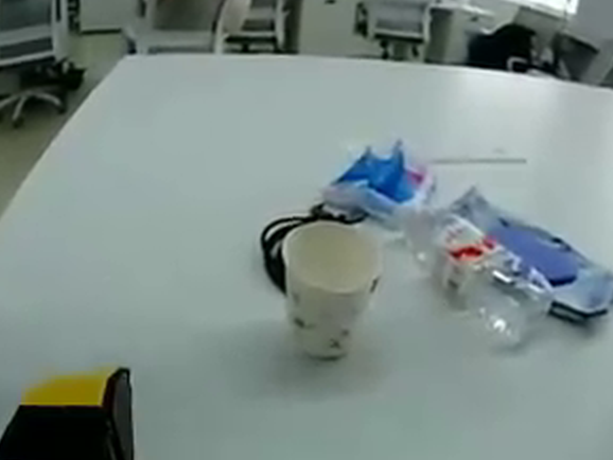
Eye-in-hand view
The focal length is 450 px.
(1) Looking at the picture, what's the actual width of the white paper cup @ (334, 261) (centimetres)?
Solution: The white paper cup @ (334, 261): about 6 centimetres.
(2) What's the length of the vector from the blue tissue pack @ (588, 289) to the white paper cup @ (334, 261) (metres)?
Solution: Just about 0.26 metres.
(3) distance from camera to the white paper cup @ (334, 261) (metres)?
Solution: It's 0.31 metres away.
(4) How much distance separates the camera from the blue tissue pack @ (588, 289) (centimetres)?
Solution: About 40 centimetres from the camera.
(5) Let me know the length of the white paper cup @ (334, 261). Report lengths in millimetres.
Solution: Best guess, 97 millimetres.
